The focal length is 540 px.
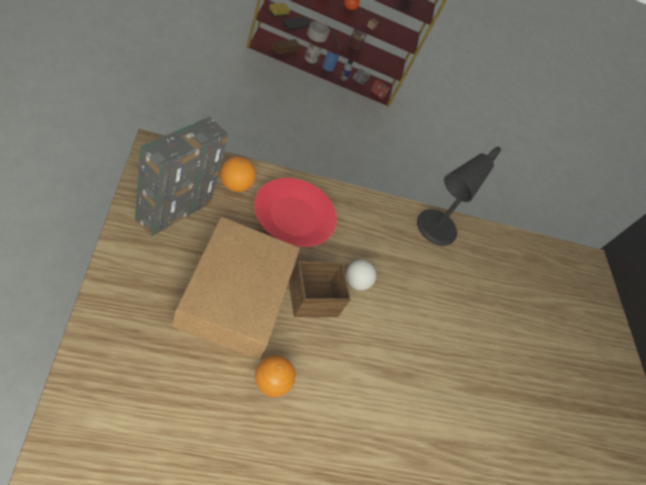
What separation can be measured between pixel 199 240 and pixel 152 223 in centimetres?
10.8

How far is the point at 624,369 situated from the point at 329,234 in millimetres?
797

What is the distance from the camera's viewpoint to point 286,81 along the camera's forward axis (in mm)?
2834

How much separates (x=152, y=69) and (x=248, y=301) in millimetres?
1925

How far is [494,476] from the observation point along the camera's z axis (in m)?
1.05

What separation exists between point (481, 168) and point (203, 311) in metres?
0.60

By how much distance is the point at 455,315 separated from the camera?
1.25 m

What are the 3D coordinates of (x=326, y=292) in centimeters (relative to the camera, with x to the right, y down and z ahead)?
(0.8, 10.8, 117.0)

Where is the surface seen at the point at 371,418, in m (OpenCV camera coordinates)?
(0.094, 0.339, 1.042)

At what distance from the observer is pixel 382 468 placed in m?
0.99

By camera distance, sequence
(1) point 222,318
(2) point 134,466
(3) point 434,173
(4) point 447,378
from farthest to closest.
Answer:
(3) point 434,173, (4) point 447,378, (1) point 222,318, (2) point 134,466

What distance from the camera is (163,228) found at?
1127 millimetres

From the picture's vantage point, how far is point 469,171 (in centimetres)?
106.2

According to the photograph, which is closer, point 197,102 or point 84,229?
point 84,229

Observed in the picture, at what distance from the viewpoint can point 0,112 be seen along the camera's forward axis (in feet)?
7.07

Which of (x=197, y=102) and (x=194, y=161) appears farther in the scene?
(x=197, y=102)

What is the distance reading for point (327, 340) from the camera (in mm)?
1109
